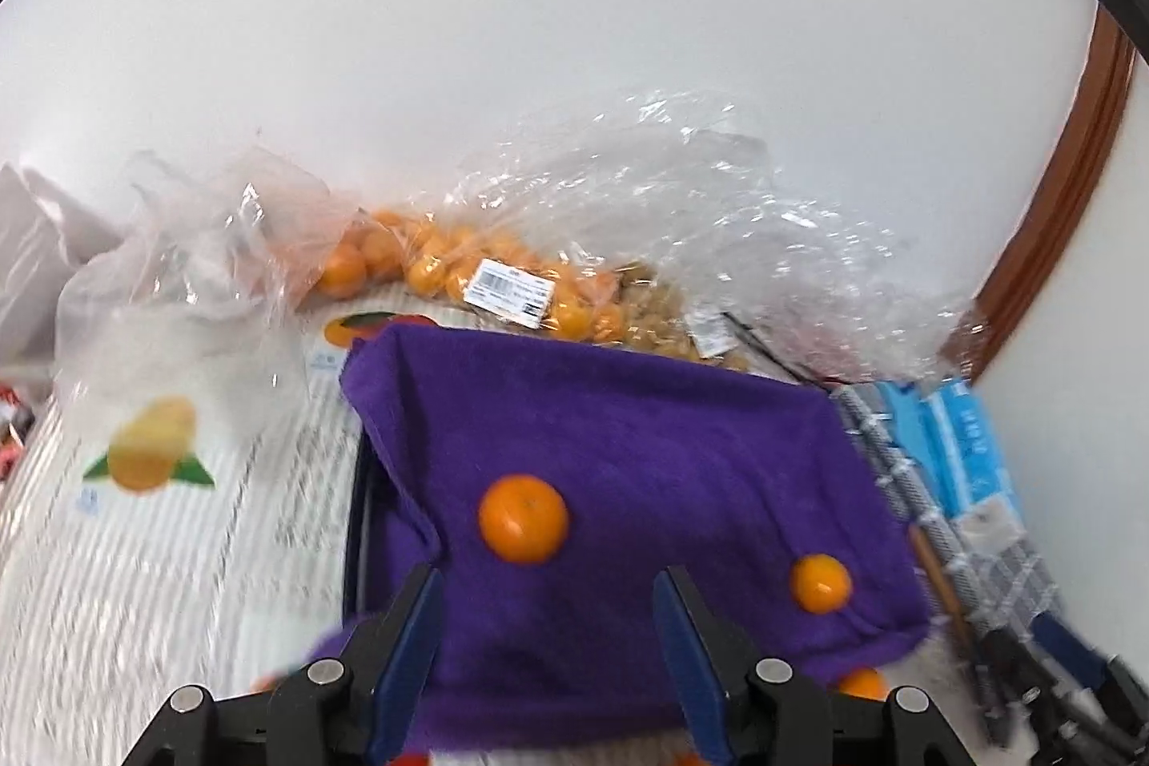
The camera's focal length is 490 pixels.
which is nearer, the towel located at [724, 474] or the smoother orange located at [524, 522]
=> the smoother orange
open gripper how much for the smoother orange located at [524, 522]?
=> 4 centimetres
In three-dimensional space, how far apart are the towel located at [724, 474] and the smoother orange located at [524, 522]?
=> 15 centimetres
